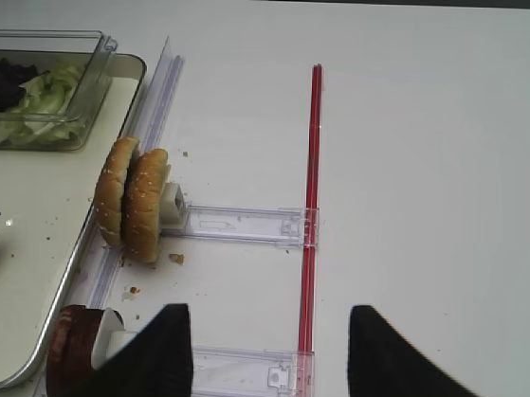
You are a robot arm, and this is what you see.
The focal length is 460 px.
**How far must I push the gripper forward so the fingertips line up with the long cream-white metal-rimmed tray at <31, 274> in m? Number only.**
0.237

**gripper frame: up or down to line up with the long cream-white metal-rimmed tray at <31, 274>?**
down

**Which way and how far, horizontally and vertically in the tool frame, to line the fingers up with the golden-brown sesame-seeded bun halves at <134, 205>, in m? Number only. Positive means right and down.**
(-0.097, 0.044)

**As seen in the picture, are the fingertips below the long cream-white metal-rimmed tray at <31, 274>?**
yes

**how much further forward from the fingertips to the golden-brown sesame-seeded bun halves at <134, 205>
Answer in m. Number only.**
0.215

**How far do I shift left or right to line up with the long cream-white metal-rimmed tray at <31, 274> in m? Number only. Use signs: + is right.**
-0.193

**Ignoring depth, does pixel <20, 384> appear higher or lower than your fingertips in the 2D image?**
lower

